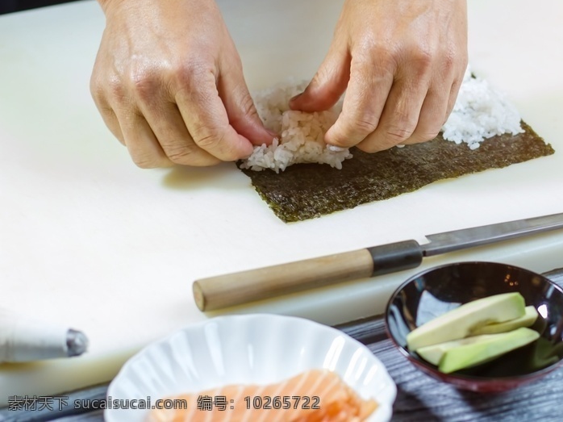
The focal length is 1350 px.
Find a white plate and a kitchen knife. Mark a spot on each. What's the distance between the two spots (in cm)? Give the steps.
White plate: at (248, 361), depth ≈ 76.7 cm
Kitchen knife: at (403, 252), depth ≈ 83.9 cm
Offset in the image plane ≈ 10.4 cm
Depth offset = 83.9 − 76.7 = 7.2 cm
Distance = √(offset in the image plane² + depth offset²) = √(10.4² + 7.2²) = 12.6 cm
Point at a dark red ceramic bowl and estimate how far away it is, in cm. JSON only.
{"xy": [476, 286], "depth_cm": 81.6}
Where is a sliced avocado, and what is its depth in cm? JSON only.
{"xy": [467, 319], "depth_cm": 77.5}
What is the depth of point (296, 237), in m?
0.887
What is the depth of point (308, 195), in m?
0.917
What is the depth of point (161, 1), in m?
0.913
